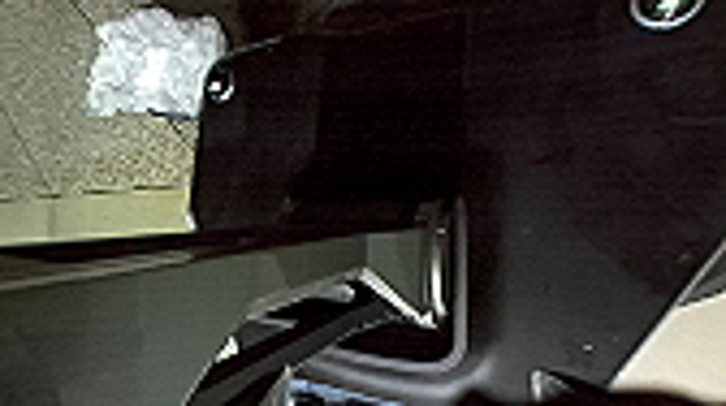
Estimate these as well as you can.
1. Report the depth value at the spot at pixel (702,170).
12.6 in
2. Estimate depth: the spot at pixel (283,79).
21.0 in
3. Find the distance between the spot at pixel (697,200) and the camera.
12.6 in
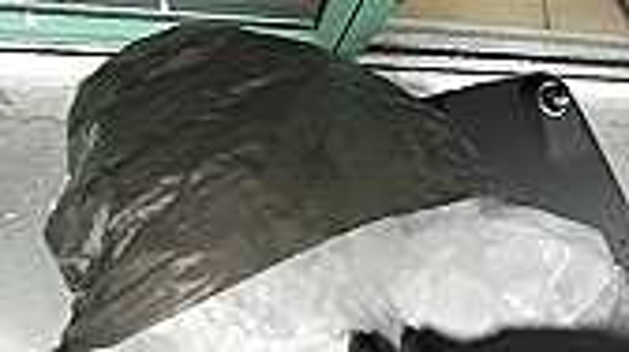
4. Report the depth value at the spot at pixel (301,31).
28.4 in
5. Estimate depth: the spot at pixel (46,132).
26.2 in
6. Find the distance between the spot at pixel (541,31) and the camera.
36.2 in
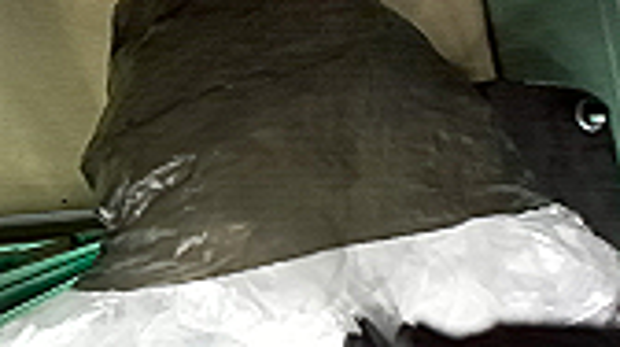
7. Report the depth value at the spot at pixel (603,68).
25.8 in
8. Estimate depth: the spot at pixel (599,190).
21.1 in
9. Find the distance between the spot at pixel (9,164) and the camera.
23.1 in
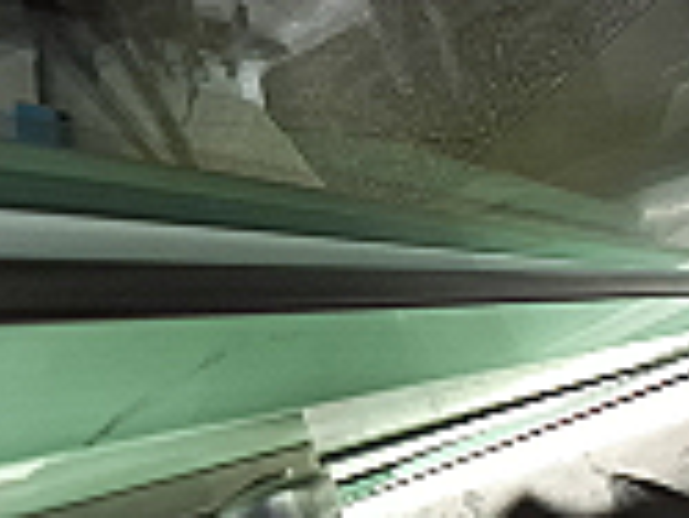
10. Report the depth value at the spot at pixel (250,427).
6.4 in
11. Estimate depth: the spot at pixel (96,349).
5.1 in
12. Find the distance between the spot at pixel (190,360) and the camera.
5.7 in
